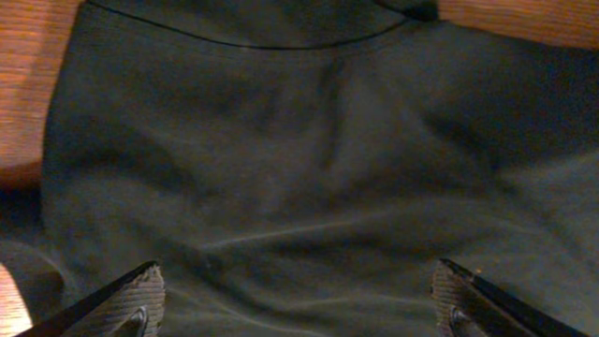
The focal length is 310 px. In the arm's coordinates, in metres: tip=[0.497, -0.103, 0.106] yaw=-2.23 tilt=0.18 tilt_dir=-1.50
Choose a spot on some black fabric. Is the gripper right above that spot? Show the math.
Black fabric: pixel (298, 153)
Where the gripper would land: (276, 163)
Gap right in the picture: about 0.014 m
Gap up in the picture: about 0.006 m
Picture right, in the arm's axes = (cos(yaw), sin(yaw)) = (cos(-2.23), sin(-2.23)) = (-0.612, -0.790)
Picture up, in the arm's axes = (-sin(yaw), cos(yaw)) = (0.790, -0.612)
Move = gap right * picture right + gap up * picture up = 0.014 * (-0.612, -0.790) + 0.006 * (0.790, -0.612) = (-0.004, -0.015) m
New position = tip + move = (0.497, -0.103) + (-0.004, -0.015) = (0.493, -0.118) m
Length of the move = sqrt((-0.004)^2 + (-0.015)^2) = 0.016 m
Lined up (within 0.02 m)? 0.016 < 0.02, so yes
